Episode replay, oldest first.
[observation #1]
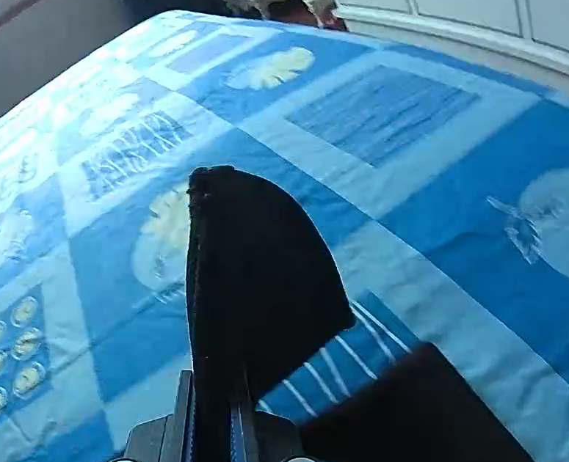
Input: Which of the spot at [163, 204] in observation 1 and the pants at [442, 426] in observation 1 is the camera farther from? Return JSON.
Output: {"result": "spot at [163, 204] in observation 1"}
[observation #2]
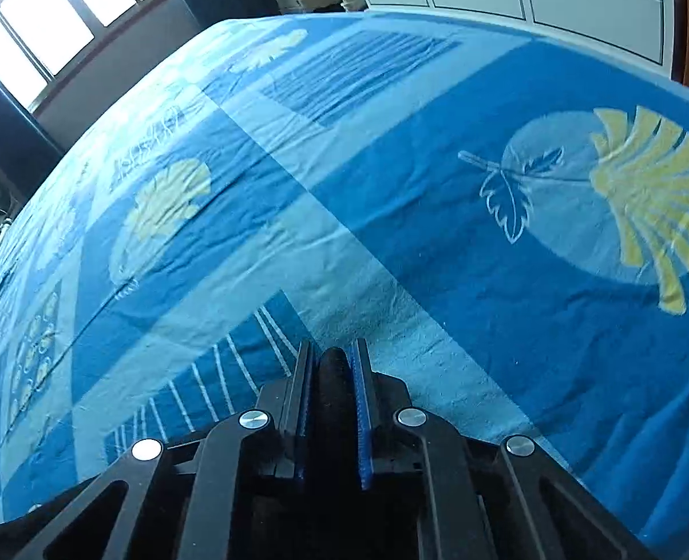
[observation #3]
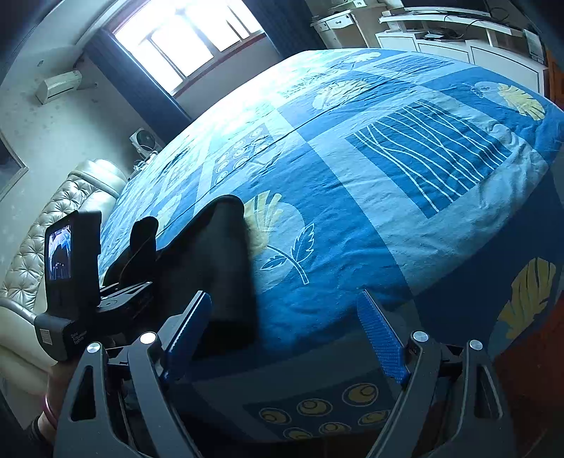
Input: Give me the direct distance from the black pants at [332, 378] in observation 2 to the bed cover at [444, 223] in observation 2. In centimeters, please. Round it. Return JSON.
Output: {"result_cm": 8}
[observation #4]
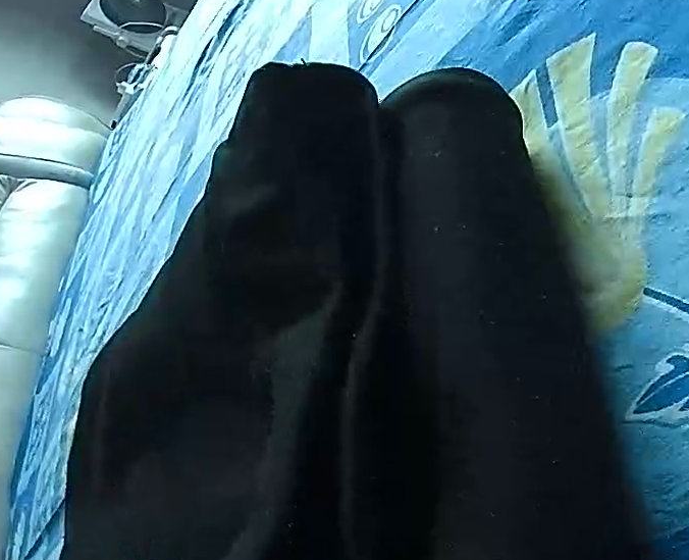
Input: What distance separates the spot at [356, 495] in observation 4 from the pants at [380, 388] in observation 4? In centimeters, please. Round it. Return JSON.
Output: {"result_cm": 2}
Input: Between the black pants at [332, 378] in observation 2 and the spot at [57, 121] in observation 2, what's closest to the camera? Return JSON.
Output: {"result": "black pants at [332, 378] in observation 2"}
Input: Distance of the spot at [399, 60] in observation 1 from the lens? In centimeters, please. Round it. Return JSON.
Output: {"result_cm": 53}
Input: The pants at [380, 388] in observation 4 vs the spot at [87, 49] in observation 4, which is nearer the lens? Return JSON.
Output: {"result": "pants at [380, 388] in observation 4"}
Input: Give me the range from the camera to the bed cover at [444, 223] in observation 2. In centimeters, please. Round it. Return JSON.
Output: {"result_cm": 15}
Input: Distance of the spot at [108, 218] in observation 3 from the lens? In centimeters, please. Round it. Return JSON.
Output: {"result_cm": 126}
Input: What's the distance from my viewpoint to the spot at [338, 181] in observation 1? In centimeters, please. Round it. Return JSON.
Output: {"result_cm": 38}
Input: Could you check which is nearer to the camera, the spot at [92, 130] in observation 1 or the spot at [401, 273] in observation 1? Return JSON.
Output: {"result": "spot at [401, 273] in observation 1"}
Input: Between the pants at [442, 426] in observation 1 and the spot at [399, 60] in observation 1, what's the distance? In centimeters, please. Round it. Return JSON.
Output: {"result_cm": 46}
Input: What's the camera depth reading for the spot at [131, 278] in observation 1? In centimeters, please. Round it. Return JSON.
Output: {"result_cm": 38}
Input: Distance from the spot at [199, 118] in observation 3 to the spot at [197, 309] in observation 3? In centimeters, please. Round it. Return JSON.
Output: {"result_cm": 162}
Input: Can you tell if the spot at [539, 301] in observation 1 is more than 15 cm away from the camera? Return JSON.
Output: {"result": true}
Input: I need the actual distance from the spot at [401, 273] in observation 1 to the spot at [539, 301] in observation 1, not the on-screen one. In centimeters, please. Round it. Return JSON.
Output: {"result_cm": 9}
